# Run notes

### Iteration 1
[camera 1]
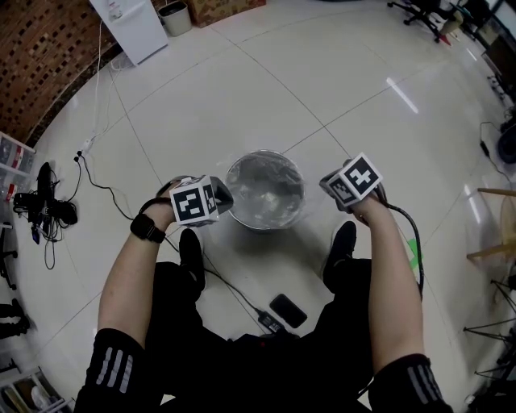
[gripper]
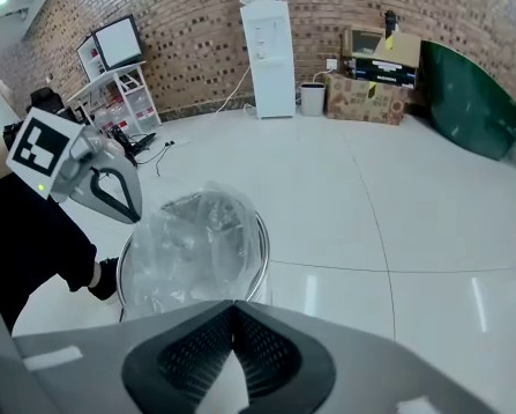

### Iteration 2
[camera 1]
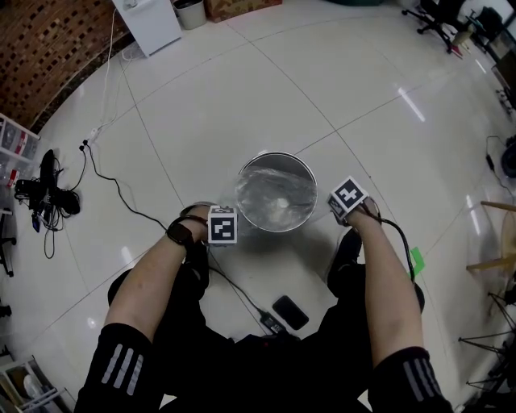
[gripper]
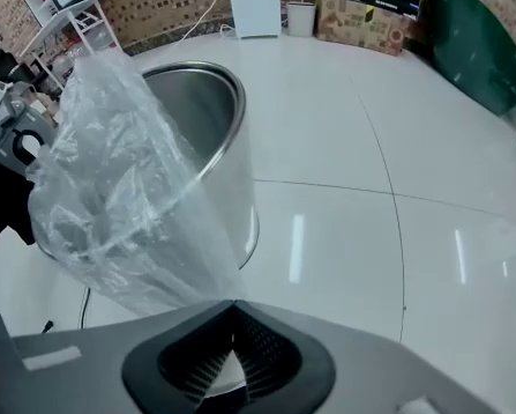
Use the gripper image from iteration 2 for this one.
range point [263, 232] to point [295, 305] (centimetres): 16.6
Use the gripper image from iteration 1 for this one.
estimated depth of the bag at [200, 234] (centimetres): 30.0
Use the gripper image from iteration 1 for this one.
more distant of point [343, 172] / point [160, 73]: point [160, 73]
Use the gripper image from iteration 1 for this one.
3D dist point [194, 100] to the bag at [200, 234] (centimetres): 192.9
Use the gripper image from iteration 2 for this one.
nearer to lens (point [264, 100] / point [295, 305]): point [295, 305]
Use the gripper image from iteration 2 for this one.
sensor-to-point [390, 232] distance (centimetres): 37.7
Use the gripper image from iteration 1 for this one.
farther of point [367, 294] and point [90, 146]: point [367, 294]
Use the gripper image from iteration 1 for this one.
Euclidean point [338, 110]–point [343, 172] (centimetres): 74.3
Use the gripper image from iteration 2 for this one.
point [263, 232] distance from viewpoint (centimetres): 39.0
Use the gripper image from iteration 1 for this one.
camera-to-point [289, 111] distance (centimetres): 130.5
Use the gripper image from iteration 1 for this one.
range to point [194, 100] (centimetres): 167.1
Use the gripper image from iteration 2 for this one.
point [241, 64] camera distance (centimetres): 76.3
